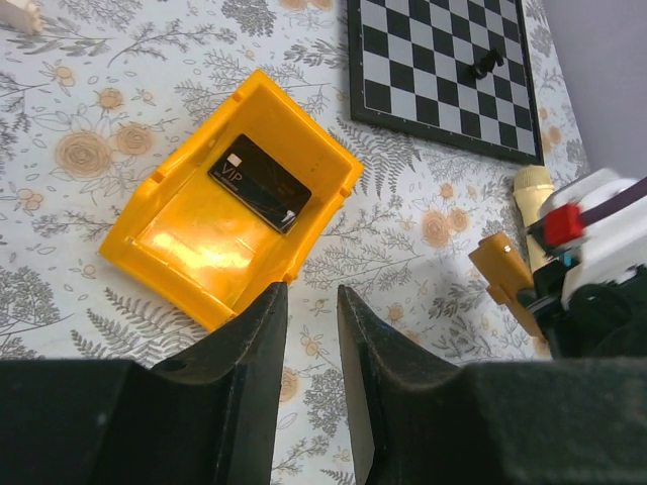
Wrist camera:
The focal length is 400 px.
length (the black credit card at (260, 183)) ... 8.8 centimeters
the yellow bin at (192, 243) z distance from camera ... 34.0 centimeters
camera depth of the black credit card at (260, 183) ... 37.2 centimeters
